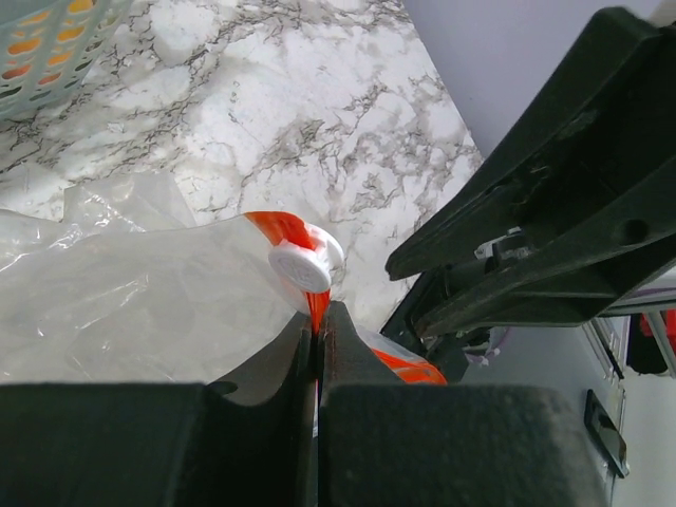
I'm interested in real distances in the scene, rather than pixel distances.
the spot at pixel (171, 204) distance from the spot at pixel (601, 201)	0.270m.
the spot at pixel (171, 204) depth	0.305m.
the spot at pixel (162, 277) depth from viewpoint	0.288m.
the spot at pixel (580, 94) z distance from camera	0.143m.
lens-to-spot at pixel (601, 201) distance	0.164m.
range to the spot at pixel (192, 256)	0.307m.
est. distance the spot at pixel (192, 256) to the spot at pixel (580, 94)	0.260m.
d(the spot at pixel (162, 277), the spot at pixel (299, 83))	0.249m.
